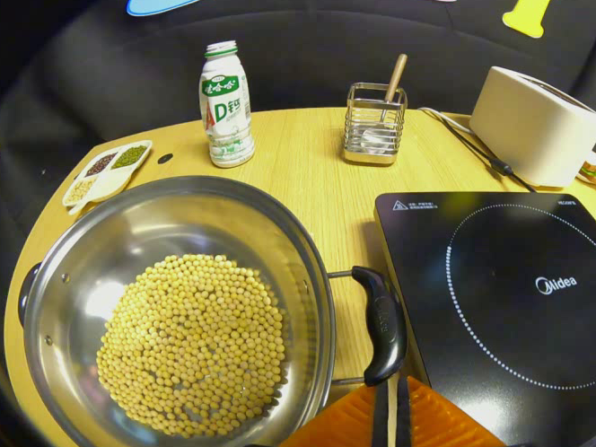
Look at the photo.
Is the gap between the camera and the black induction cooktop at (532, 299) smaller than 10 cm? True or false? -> False.
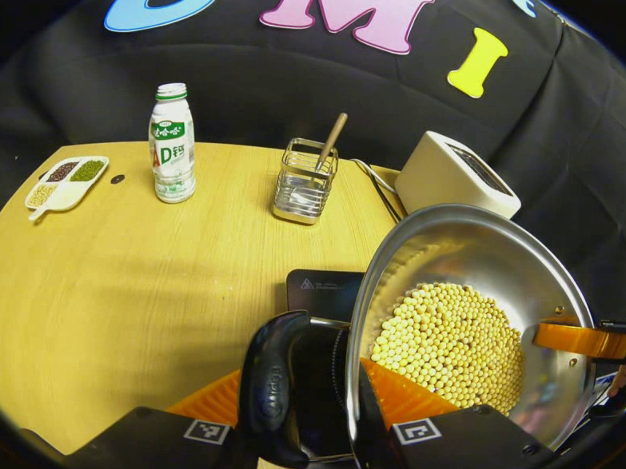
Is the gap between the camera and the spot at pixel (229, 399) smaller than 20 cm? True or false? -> True.
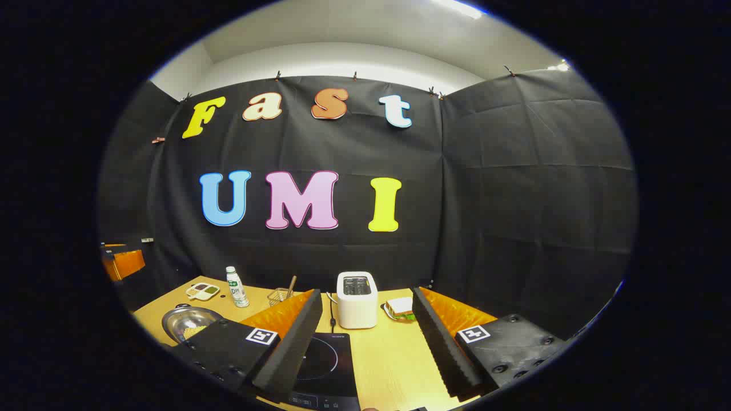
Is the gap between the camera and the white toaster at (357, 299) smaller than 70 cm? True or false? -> True.
